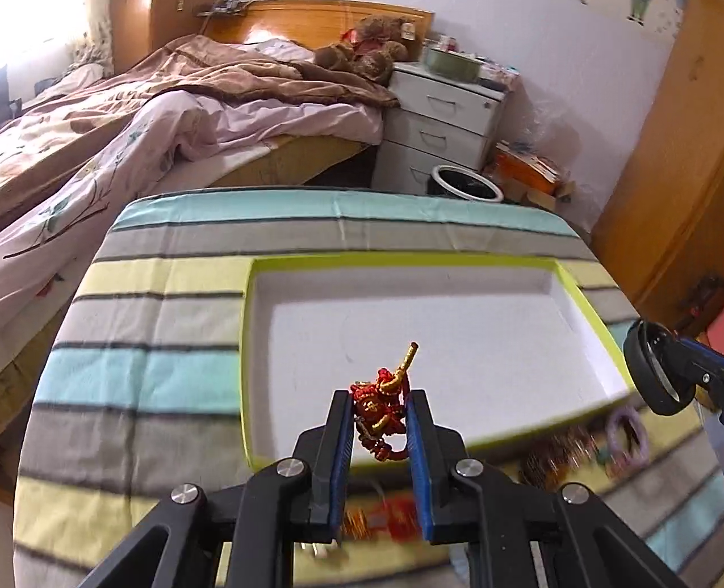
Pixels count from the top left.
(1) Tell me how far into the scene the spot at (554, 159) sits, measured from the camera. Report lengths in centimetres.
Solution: Maybe 135.6 cm.
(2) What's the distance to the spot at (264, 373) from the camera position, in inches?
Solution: The camera is 8.4 in from the spot at (264, 373).
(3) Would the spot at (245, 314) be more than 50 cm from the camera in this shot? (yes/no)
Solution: No.
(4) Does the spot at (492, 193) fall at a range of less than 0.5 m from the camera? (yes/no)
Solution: No.
